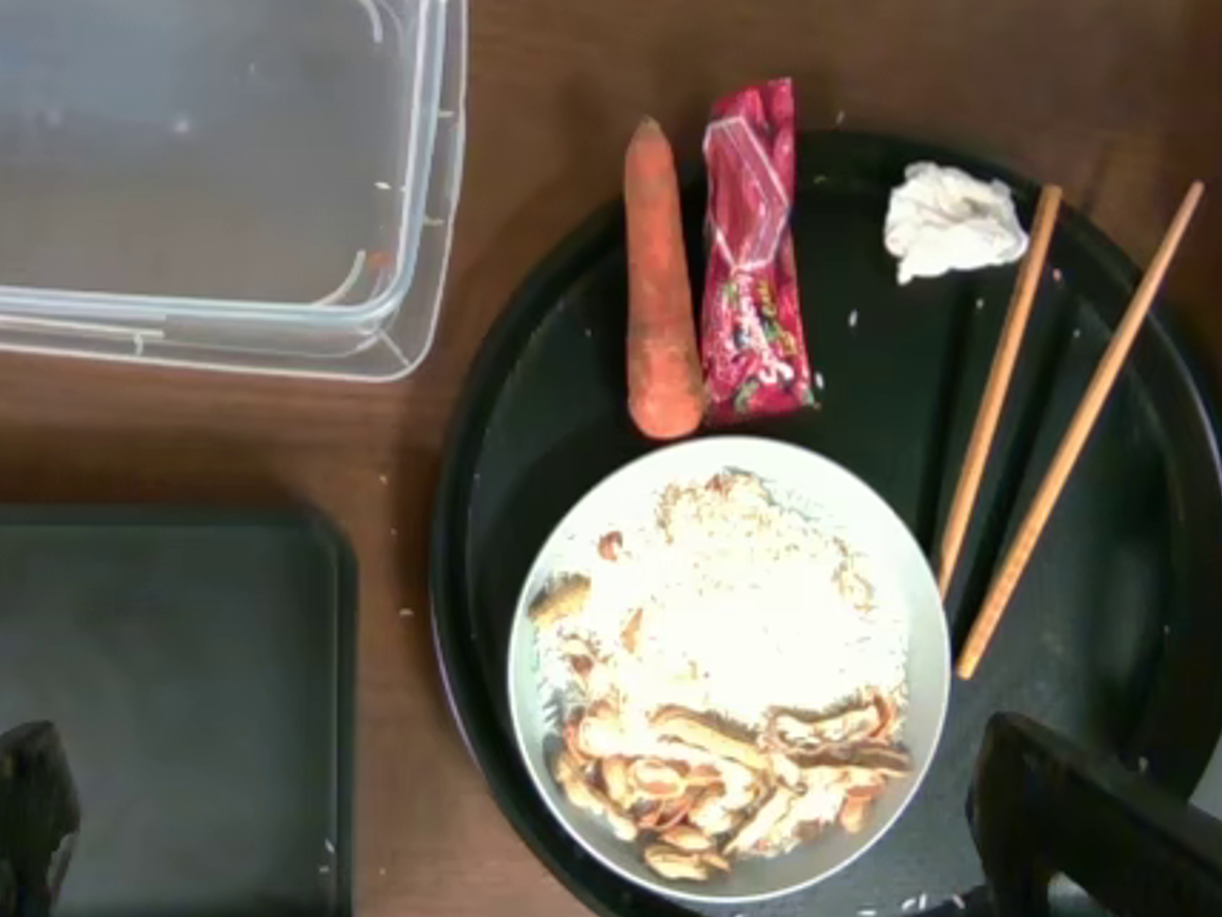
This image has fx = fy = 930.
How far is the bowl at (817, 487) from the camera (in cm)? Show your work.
Actual span ≈ 19.0 cm
Edge pixels: (509, 669), (949, 669)
Span in pixels = 949 - 509 = 440 px
Depth = focal length * actual span / span in pixels = 930 * 19.0 / 440 = 40.2 cm
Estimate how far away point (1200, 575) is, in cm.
42.2
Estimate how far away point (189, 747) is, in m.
0.366
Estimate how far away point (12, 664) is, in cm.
35.9
